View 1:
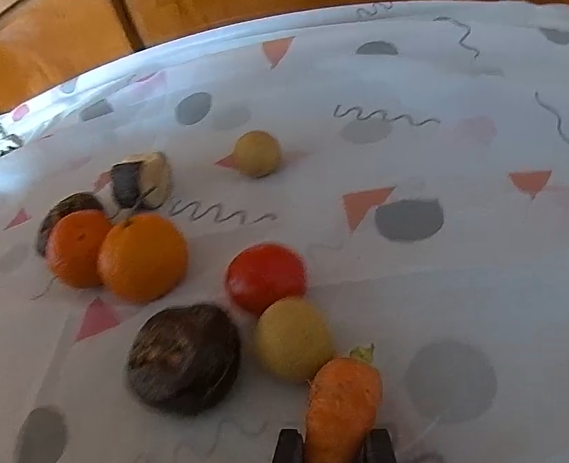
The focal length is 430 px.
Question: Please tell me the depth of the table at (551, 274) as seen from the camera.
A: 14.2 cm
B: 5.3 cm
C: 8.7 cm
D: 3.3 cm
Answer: A

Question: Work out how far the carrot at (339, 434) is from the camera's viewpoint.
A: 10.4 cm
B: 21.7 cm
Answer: A

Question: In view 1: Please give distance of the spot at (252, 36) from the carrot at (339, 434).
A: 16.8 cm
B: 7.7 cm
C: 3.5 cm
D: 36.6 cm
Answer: D

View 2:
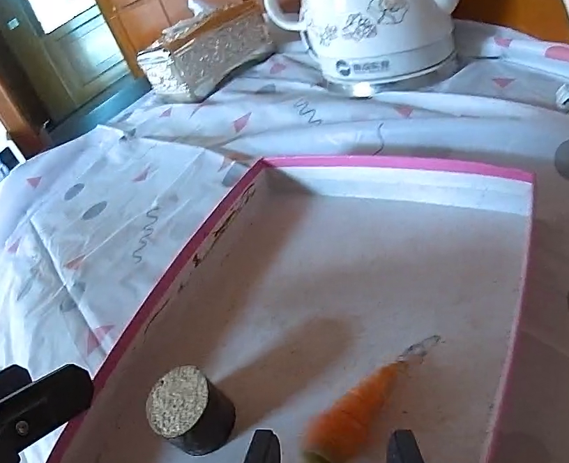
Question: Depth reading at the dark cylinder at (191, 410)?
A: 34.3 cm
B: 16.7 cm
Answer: B

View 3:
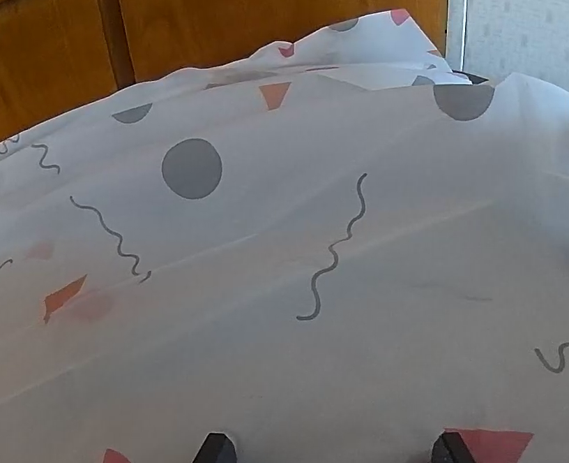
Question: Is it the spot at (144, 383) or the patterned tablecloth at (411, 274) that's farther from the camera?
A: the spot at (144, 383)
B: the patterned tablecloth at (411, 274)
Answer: B

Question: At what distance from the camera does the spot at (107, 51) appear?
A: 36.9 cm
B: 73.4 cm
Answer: A

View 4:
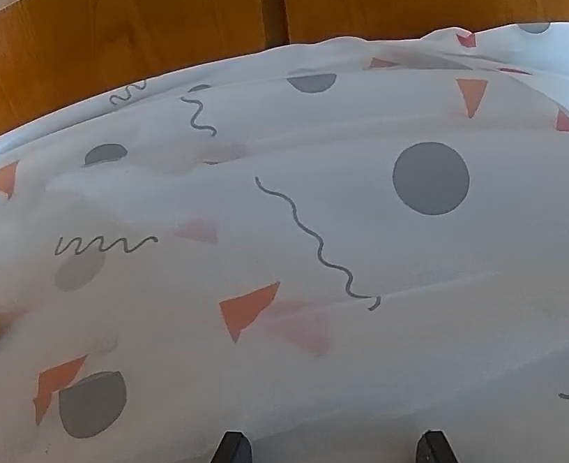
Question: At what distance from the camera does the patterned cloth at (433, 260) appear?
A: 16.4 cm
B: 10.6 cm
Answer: A

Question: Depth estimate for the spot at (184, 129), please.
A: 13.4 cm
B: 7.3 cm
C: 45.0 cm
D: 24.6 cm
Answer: D

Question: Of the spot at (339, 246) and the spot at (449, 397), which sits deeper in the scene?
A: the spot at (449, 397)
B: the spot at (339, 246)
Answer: B

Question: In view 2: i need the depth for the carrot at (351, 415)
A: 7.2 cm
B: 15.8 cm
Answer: B

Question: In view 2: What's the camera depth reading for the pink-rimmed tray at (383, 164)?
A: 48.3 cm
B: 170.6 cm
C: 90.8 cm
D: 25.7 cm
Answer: D

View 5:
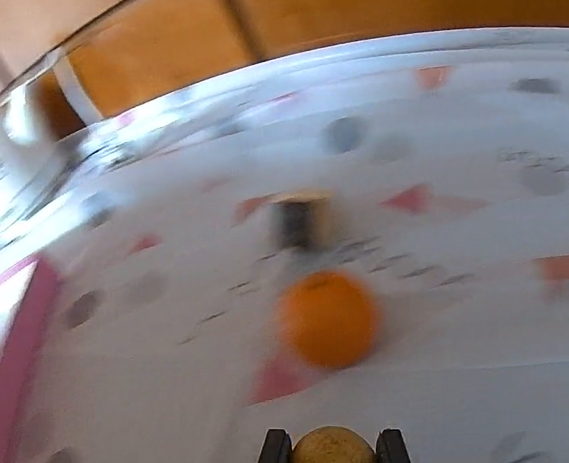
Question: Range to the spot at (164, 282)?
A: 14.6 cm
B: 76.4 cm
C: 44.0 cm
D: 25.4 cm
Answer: D

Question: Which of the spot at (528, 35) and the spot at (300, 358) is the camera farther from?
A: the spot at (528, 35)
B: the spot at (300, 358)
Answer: A

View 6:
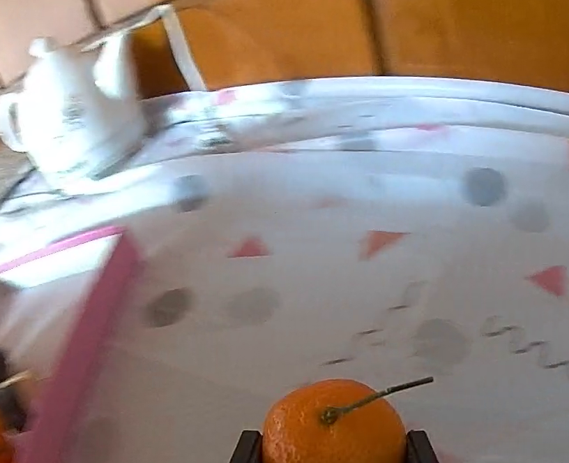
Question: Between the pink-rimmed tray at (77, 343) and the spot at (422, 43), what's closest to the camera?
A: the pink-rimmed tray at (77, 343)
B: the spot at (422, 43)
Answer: A

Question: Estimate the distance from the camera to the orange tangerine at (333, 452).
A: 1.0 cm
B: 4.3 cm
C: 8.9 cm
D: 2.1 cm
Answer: C

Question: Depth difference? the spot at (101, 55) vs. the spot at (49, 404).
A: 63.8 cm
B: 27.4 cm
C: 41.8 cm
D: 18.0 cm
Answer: B

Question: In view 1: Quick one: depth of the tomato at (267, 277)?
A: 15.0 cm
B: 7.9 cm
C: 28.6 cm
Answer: A

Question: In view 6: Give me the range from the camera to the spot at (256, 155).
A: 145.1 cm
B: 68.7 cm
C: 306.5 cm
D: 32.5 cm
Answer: D

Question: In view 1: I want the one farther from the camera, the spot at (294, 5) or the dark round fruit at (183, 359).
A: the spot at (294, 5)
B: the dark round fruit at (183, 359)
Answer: A

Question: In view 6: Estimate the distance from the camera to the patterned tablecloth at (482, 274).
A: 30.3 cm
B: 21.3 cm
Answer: B

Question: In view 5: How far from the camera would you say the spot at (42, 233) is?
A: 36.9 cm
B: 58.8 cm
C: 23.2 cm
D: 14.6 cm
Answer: A

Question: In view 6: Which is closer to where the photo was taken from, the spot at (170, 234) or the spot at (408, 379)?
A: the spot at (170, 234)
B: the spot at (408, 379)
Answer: B

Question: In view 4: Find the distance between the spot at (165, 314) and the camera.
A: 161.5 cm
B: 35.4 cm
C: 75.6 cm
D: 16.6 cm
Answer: D

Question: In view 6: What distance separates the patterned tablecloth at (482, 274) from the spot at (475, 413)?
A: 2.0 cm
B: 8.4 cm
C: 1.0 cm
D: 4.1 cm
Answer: B

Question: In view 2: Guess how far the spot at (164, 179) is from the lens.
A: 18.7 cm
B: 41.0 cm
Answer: B

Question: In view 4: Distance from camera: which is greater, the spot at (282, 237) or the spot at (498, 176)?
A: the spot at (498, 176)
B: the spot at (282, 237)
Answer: B

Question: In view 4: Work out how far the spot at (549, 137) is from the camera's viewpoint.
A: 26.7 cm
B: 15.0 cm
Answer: B

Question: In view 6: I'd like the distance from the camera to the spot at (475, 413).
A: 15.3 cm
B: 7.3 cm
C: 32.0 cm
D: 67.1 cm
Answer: A

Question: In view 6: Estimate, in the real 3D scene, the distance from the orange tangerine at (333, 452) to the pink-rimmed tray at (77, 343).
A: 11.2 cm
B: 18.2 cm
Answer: B

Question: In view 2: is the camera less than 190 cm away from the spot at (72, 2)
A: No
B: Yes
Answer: A

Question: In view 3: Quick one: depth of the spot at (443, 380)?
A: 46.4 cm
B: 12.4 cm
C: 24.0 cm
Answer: B

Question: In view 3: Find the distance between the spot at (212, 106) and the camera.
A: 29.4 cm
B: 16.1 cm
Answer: A

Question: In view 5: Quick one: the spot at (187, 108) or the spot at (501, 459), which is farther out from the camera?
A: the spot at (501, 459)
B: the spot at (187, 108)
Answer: B

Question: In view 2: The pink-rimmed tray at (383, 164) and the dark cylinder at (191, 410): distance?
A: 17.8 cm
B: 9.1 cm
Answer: A

